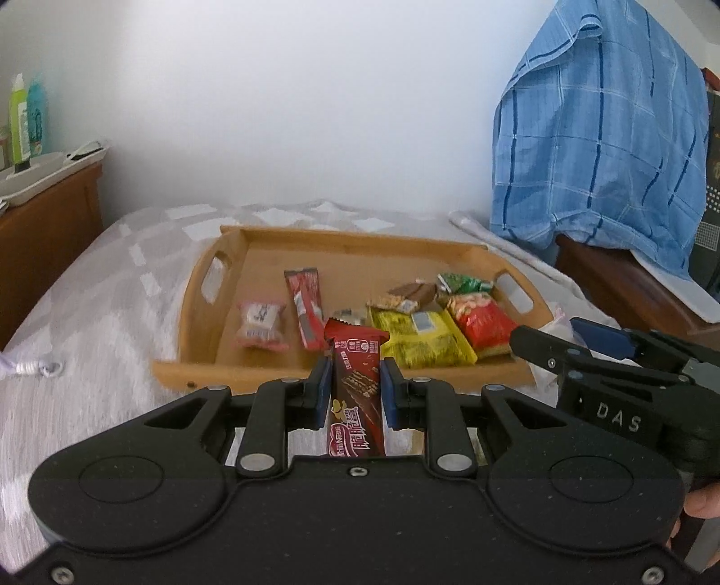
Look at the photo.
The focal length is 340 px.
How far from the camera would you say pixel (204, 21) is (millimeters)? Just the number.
428
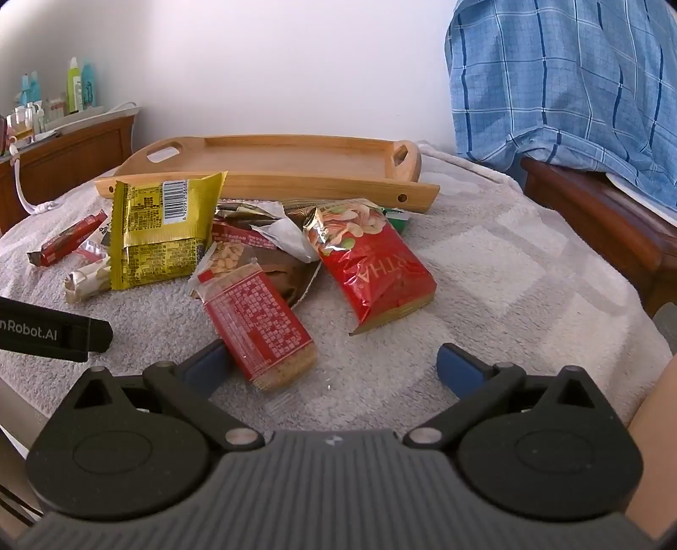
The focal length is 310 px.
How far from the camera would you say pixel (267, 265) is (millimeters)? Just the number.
178
